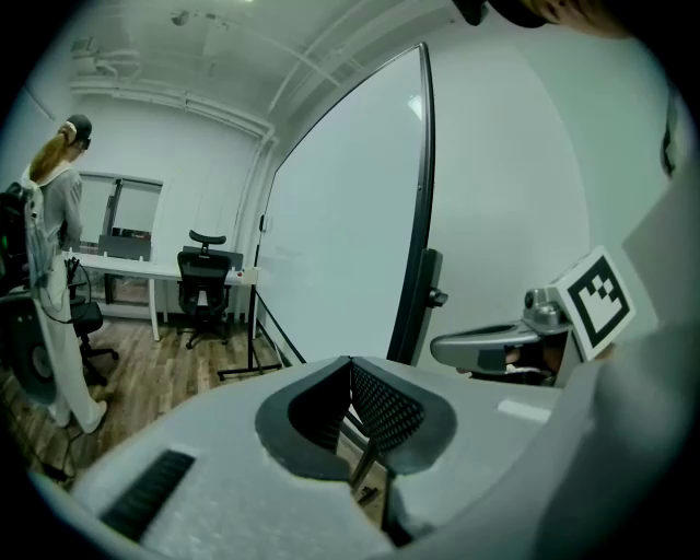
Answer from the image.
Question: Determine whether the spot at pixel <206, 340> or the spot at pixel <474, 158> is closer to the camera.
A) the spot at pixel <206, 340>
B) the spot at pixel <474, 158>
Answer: B

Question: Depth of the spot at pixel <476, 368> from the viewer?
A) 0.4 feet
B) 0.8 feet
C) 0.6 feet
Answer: A

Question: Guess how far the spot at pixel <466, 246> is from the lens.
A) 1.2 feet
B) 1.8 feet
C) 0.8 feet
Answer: B

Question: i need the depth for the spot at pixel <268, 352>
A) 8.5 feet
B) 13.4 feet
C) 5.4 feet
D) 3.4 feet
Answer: C

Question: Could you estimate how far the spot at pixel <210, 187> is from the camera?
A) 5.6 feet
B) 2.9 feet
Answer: A

